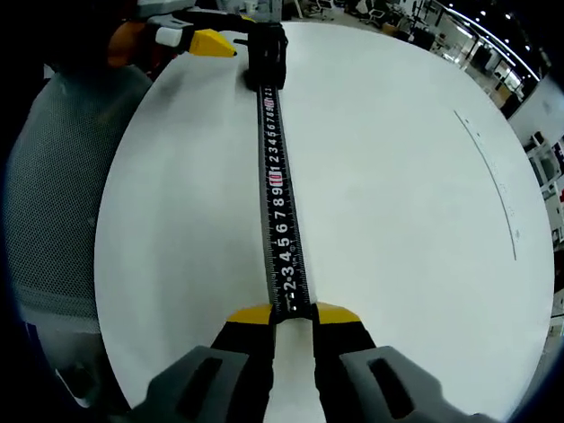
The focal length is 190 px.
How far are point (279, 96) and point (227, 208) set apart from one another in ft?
0.493

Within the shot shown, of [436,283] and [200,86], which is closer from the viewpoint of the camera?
[436,283]

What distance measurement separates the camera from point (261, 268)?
0.449 feet

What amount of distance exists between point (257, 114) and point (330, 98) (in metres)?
0.093

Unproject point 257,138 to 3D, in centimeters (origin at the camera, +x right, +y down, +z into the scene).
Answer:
(-2.5, -7.2, 17.8)

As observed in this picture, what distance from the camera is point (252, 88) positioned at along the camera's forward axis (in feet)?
0.689

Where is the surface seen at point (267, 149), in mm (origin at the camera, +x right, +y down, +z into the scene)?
(-12, -50, 149)

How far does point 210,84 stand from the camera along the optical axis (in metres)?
0.221

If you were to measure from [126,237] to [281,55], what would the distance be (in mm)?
264

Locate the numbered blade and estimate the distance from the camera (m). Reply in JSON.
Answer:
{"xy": [279, 211], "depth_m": 0.131}

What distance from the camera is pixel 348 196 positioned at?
0.155 m

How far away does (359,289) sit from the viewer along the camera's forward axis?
0.423 ft

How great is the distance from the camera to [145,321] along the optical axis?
0.390 ft

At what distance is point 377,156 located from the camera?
0.169 m

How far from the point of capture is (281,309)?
104 mm

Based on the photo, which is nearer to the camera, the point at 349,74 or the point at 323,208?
the point at 323,208

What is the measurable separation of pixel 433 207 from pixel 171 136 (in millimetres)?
300

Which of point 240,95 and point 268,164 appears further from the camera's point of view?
point 240,95

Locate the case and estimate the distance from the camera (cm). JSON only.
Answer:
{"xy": [265, 57], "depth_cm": 17.0}
